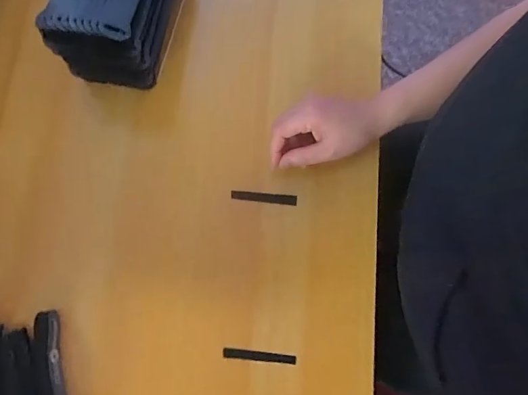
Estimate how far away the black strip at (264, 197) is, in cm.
43.1
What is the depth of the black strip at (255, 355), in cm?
39.3
